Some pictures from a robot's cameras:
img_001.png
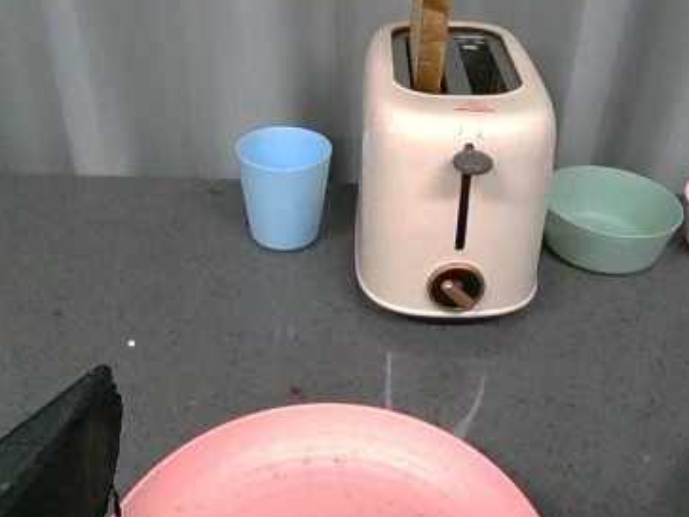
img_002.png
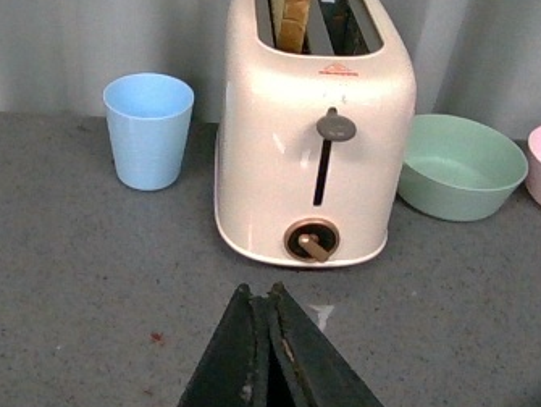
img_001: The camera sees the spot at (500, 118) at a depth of 0.481 metres.
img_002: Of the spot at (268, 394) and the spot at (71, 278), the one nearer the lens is the spot at (268, 394).
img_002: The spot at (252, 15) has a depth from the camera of 0.490 metres.
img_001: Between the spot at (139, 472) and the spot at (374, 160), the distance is 0.245 metres.
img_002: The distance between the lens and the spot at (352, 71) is 0.429 metres.
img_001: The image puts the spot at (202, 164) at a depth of 0.760 metres.
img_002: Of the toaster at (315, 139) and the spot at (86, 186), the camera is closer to the toaster at (315, 139).
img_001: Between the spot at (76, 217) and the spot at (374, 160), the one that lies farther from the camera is the spot at (76, 217).
